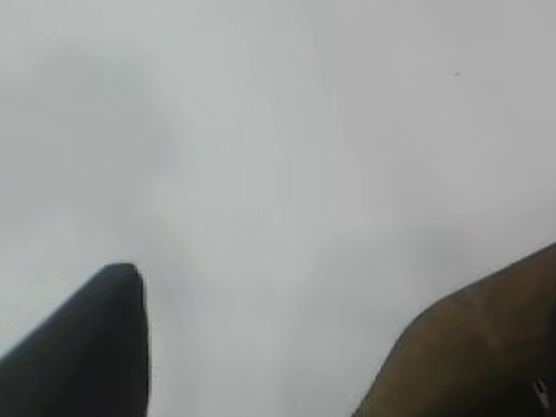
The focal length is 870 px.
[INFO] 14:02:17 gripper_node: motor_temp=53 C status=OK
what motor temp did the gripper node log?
The gripper node logged a motor temp of 53 C.
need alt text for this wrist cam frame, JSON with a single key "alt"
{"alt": "Blurry view of a plain pale grey surface, with a dark tapered shape at lower left and a brownish rounded shape at lower right."}
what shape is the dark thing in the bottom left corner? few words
tapered wedge with a rounded tip
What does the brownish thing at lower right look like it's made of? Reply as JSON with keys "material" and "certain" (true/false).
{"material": "possibly plastic or rubber", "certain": false}
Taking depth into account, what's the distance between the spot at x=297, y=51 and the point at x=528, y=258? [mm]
95
